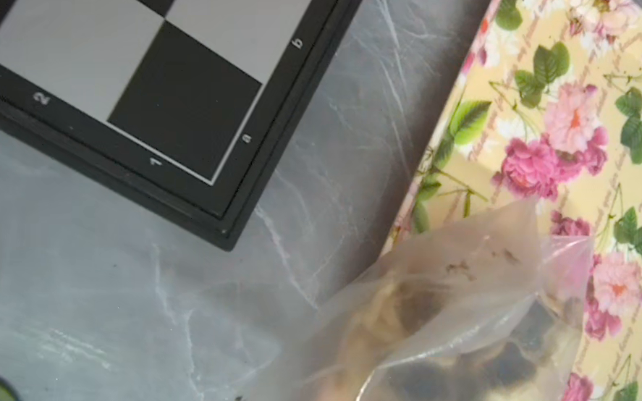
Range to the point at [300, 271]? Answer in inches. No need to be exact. 8 in
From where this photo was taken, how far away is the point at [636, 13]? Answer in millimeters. 227 mm
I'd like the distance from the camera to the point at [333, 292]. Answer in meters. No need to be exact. 0.21 m
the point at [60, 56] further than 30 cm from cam no
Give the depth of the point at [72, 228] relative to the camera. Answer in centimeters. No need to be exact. 19 cm
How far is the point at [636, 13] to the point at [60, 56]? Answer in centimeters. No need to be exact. 25 cm
